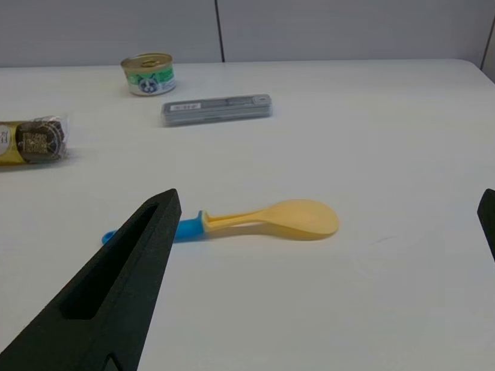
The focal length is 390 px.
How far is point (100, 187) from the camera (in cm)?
41.0
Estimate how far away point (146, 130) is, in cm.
50.6
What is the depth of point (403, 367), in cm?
25.1
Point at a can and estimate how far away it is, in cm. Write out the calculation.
Location: (148, 68)
Opposite edges: (126, 77), (172, 71)
Size in pixels = √((172 − 126)² + (77 − 71)²) = 46 px
True size ≈ 6.7 cm
Distance = focal length × true size / size in pixels = 390 × 6.7 / 46 = 56.8 cm
